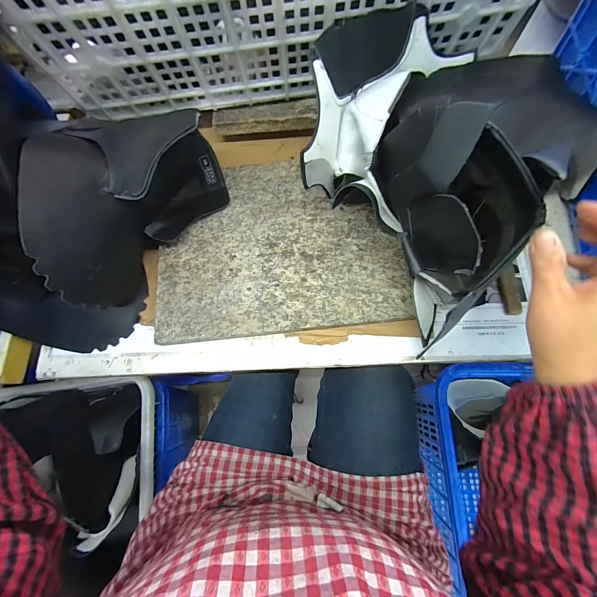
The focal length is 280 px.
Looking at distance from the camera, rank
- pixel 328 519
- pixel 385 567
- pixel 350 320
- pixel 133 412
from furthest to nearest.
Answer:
1. pixel 133 412
2. pixel 350 320
3. pixel 328 519
4. pixel 385 567

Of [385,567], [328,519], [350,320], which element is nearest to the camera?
[385,567]

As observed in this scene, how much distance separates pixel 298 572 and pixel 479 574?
0.212m

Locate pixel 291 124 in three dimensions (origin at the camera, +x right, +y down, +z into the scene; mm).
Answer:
(-12, -307, 494)

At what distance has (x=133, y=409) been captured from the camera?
67.5 cm

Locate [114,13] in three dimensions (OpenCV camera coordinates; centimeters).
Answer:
(-21.9, -34.0, 33.7)

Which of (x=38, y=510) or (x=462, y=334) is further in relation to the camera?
(x=462, y=334)

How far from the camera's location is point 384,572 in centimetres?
20.6

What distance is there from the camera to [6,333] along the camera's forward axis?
453 millimetres

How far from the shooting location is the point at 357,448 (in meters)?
0.427

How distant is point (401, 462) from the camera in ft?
1.375

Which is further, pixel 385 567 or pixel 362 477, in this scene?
pixel 362 477

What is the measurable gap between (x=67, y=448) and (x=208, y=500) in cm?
43.1

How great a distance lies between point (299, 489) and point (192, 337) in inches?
11.16

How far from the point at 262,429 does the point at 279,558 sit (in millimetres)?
282

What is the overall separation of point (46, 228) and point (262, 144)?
14.79 inches

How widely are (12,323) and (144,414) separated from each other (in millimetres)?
345

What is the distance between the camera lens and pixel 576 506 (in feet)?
0.748

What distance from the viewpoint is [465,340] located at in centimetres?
40.7

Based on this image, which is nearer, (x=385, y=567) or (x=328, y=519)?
(x=385, y=567)

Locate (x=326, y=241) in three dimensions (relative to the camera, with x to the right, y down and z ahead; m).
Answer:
(0.045, -0.089, 0.435)

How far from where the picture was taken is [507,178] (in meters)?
0.310

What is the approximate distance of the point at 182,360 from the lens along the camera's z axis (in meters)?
0.423
